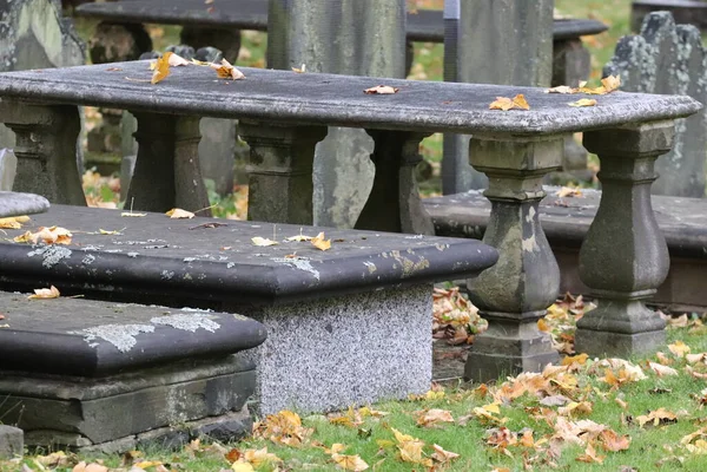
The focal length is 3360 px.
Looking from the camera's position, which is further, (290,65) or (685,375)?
(290,65)

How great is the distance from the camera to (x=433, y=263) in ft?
40.1

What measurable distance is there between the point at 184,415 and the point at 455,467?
0.87m

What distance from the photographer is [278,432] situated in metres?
11.2

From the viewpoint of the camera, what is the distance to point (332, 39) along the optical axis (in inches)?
717

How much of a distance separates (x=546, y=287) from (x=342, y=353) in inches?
63.0

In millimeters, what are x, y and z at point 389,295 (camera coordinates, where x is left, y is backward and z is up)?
(-132, -12371, -219)

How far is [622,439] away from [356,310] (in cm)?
134

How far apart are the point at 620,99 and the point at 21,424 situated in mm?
4236

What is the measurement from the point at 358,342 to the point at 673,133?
8.58ft

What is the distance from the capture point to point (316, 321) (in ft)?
38.8

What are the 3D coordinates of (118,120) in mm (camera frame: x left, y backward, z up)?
(1734, -24812, 848)

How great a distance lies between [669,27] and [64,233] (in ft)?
29.9

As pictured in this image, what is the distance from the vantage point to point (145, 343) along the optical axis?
33.2ft

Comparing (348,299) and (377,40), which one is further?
(377,40)

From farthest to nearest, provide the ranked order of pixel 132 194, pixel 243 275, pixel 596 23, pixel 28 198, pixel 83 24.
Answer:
pixel 83 24 > pixel 596 23 > pixel 132 194 > pixel 243 275 > pixel 28 198

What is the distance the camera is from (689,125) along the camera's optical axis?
68.2 ft

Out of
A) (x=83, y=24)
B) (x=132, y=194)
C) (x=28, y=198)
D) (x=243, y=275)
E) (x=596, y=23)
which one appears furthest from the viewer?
(x=83, y=24)

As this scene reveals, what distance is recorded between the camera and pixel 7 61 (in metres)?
19.0

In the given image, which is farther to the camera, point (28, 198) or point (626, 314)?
point (626, 314)

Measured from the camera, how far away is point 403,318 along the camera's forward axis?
1252 cm

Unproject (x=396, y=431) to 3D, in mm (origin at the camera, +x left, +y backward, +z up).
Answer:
(-142, -11070, -642)

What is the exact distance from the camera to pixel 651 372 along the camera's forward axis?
13.5 meters
